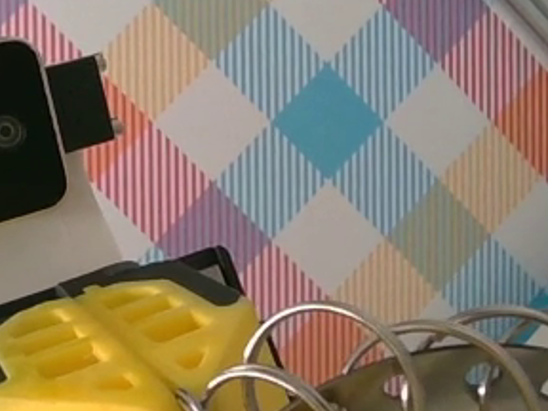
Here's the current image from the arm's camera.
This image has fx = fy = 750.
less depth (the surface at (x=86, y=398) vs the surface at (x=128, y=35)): surface at (x=86, y=398)
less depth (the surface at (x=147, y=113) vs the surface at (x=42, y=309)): surface at (x=42, y=309)
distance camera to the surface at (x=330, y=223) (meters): 0.805
